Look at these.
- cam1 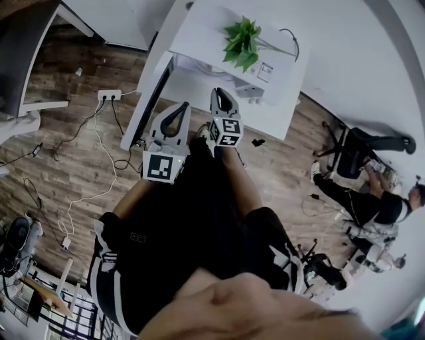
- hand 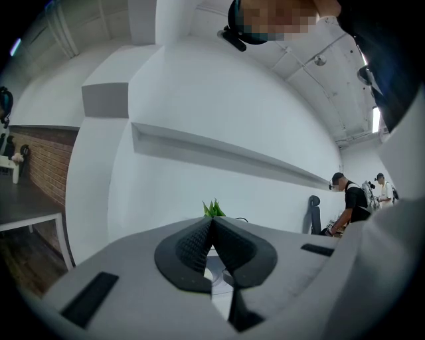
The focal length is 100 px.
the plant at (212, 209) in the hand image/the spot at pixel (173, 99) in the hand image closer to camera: the plant at (212, 209) in the hand image
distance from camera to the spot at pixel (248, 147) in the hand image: 68.0 centimetres
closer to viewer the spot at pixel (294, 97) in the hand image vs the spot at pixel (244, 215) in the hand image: the spot at pixel (244, 215) in the hand image
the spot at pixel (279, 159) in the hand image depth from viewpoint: 77.1 centimetres
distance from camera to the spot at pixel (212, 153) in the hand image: 76.5 centimetres
